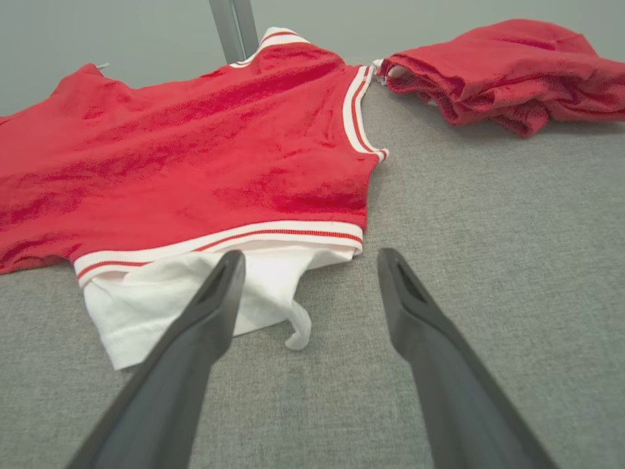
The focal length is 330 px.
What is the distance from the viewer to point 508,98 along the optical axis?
20.7 centimetres

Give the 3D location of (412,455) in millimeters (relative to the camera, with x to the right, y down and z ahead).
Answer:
(40, 88, 133)

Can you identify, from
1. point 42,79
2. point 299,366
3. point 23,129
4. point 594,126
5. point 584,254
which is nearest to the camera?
point 299,366

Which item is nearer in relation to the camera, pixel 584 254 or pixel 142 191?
pixel 584 254

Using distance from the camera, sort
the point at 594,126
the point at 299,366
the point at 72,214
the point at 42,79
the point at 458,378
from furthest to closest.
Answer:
the point at 42,79 > the point at 594,126 > the point at 72,214 > the point at 299,366 > the point at 458,378

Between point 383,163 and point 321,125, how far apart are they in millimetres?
63

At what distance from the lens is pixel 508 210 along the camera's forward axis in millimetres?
200

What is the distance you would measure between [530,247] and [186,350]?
18.5 centimetres

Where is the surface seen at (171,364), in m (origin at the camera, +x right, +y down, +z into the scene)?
(-0.030, 0.027, 0.068)

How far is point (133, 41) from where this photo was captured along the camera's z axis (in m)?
0.62

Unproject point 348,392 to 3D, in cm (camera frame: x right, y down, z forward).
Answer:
(1.6, 7.0, 14.7)

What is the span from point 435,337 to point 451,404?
0.01 meters

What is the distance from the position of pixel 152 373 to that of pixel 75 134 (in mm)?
321

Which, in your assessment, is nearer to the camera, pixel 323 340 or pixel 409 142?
pixel 323 340

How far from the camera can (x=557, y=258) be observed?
0.18 m

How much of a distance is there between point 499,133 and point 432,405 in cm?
23.8

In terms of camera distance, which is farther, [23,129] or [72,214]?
[23,129]

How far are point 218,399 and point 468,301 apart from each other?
12.8 centimetres

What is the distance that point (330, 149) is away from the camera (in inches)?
9.29

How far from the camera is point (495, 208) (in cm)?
20.1

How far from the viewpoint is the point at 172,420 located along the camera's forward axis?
0.06 m

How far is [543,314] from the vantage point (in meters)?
0.16

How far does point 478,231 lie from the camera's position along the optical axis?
0.629 ft
